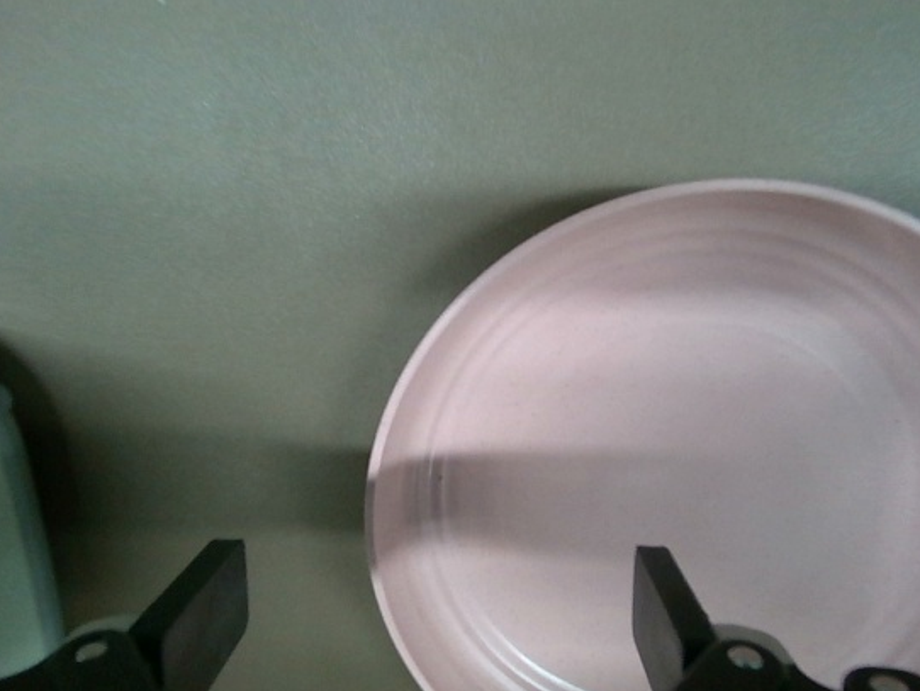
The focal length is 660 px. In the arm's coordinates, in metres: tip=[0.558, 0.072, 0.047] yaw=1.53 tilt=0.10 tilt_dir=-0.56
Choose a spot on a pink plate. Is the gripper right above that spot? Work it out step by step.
Pink plate: pixel (715, 445)
Spot straight below the gripper: (458, 497)
Offset right in the image ≈ 0.080 m
Offset up in the image ≈ 0.018 m
Image right, in the arm's axes = (cos(yaw), sin(yaw)) = (cos(1.53), sin(1.53)) = (0.041, 0.999)
Image up, in the arm's axes = (-sin(yaw), cos(yaw)) = (-0.999, 0.041)
Move = offset right · image right + offset up · image up = 0.080 · (0.041, 0.999) + 0.018 · (-0.999, 0.041) = (-0.015, 0.081) m
New position = tip + move = (0.558, 0.072) + (-0.015, 0.081) = (0.543, 0.153) m
Distance to move = √((-0.015)² + 0.081²) = 0.082 m
Lined up (within 0.02 m)? 0.082 ≥ 0.02, so no
